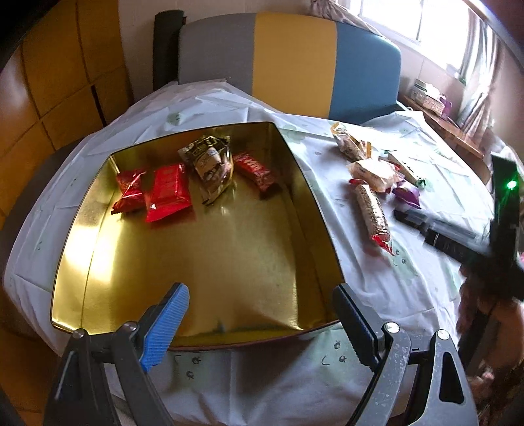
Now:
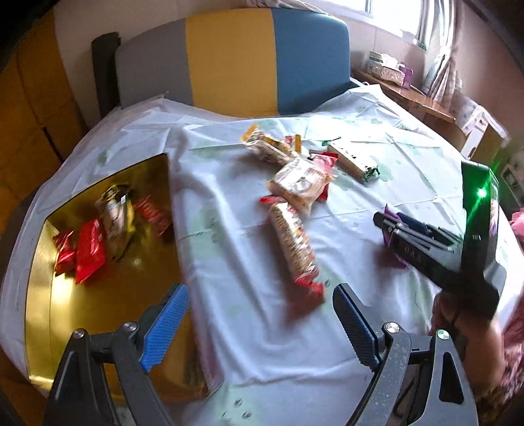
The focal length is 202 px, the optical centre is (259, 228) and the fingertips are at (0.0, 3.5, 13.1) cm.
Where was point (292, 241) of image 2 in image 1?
[374, 212]
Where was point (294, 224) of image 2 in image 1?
[375, 200]
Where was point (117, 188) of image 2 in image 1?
[214, 140]
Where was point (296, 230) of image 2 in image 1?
[376, 204]
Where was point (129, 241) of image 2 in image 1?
[224, 189]
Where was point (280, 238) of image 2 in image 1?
[364, 210]
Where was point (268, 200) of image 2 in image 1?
[355, 181]
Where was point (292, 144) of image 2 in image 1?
[365, 147]
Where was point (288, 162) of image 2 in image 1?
[363, 159]
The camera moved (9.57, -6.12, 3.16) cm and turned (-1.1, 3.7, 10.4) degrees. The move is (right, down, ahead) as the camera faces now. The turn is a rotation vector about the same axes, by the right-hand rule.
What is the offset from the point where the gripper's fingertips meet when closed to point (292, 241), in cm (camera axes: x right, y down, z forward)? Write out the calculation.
Same point in image 1: (374, 212)
Lens distortion: too large to triangulate
Depth ≈ 19.1 cm
Right of the camera = (x - centre x) × depth / focal length = (292 - 259) × 19.1 / 202 = 3.1 cm
Down from the camera = (y - centre y) × depth / focal length = (241 - 228) × 19.1 / 202 = 1.2 cm
From the fingertips = (right, down, depth) - fingertips = (3.1, 1.2, 19.1) - (0.0, 3.5, 13.1) = (3.1, -2.3, 6.0) cm
Would closing now pinch that exact spot? no
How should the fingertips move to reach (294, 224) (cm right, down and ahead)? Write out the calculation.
Same point in image 1: (375, 200)
Lens distortion: too large to triangulate
Depth ≈ 20.2 cm
Right of the camera = (x - centre x) × depth / focal length = (294 - 259) × 20.2 / 202 = 3.5 cm
Down from the camera = (y - centre y) × depth / focal length = (224 - 228) × 20.2 / 202 = -0.4 cm
From the fingertips = (right, down, depth) - fingertips = (3.5, -0.4, 20.2) - (0.0, 3.5, 13.1) = (3.5, -3.9, 7.1) cm
Would closing now pinch that exact spot? no
